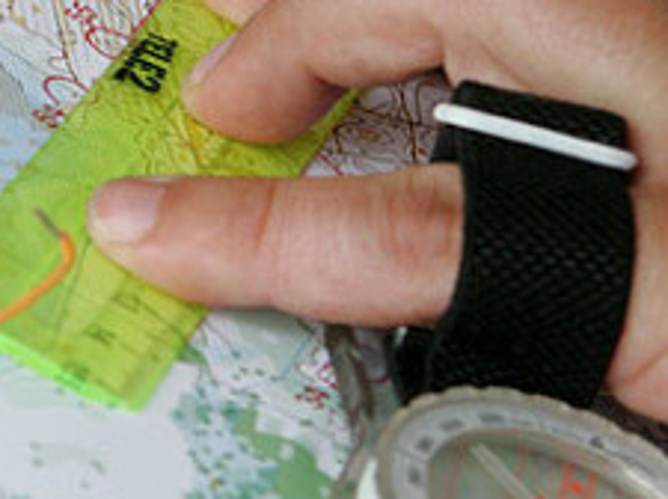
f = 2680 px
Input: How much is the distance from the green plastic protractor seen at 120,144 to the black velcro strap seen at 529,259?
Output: about 6.9 centimeters
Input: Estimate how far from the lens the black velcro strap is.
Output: about 36.6 centimeters
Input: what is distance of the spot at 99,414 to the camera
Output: about 36.3 centimeters
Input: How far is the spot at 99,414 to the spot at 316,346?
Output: about 3.7 centimeters
